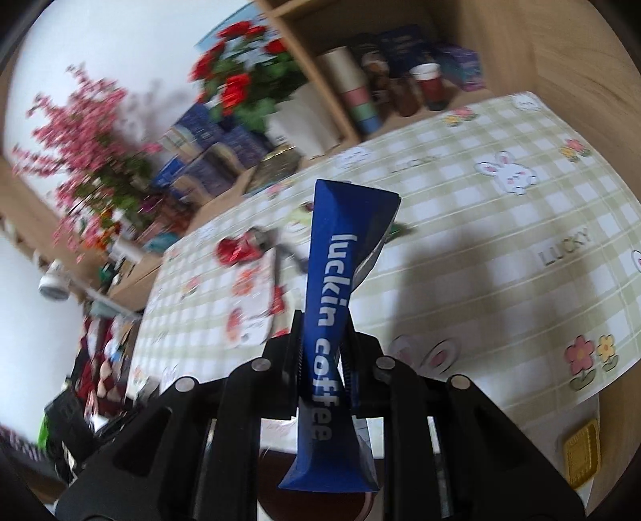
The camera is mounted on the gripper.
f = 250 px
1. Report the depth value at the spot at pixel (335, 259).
9.2cm
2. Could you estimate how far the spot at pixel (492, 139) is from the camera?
31.7cm
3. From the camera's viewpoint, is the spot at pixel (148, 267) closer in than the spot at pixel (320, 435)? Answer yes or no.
no
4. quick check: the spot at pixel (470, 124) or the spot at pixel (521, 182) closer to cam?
the spot at pixel (521, 182)
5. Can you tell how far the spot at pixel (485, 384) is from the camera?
17.2cm
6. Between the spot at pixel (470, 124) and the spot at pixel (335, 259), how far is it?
47.2cm
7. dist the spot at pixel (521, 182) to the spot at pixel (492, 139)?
11.8cm
